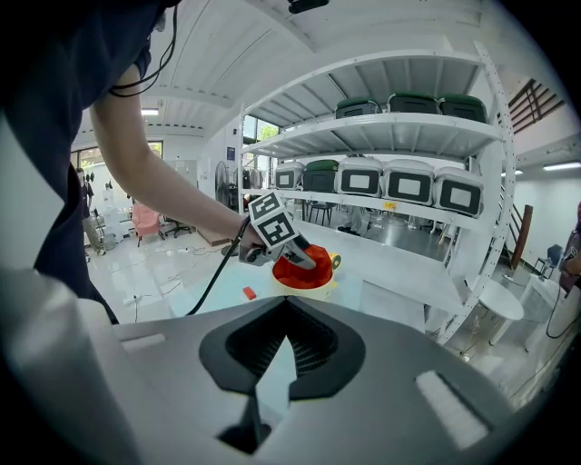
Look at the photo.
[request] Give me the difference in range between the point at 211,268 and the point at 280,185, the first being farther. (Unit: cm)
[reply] around 52.8 centimeters
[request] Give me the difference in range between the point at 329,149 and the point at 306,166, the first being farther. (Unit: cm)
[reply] around 16.4 centimeters
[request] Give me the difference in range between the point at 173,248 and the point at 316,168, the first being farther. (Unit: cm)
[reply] around 114.6 centimeters
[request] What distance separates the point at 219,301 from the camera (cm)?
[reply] around 44.8 centimeters
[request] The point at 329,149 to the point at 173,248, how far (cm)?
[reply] around 298.5 centimeters
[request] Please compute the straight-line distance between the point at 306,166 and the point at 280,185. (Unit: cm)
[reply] around 29.5 centimeters
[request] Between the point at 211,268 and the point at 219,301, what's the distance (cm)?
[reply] around 156.2 centimeters
